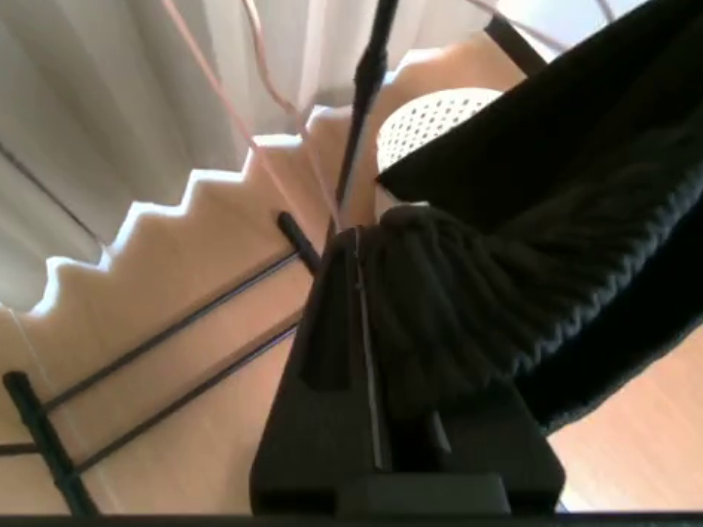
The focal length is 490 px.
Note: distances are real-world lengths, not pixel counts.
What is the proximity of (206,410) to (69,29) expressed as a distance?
0.822 metres

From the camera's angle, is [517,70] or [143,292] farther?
[517,70]

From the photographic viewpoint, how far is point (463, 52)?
59.63 inches

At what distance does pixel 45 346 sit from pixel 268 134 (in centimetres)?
75.3

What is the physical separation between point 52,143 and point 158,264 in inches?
17.68

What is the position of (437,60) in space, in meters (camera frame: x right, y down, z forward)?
(0.261, -0.624, 1.492)

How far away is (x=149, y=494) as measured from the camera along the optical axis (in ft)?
3.499

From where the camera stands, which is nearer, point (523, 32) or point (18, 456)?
point (18, 456)

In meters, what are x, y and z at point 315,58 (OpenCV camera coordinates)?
(-0.083, -0.459, 1.084)

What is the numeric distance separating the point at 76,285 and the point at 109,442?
1.289 feet

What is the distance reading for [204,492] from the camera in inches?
42.89

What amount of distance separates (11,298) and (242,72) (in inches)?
28.88

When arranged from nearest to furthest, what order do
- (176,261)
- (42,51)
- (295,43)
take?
1. (42,51)
2. (295,43)
3. (176,261)

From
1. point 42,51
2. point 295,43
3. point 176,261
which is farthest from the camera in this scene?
point 176,261

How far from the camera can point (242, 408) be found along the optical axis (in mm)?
1148

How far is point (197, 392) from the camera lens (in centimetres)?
113.0

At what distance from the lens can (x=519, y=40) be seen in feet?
4.862

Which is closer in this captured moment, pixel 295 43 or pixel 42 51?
pixel 42 51

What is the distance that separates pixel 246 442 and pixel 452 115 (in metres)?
0.918

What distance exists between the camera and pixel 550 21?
1.386 metres

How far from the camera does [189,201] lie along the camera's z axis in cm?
129.8

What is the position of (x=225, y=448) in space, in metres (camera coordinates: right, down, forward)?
(-0.294, 0.432, 1.122)

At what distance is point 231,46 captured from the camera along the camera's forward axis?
873mm
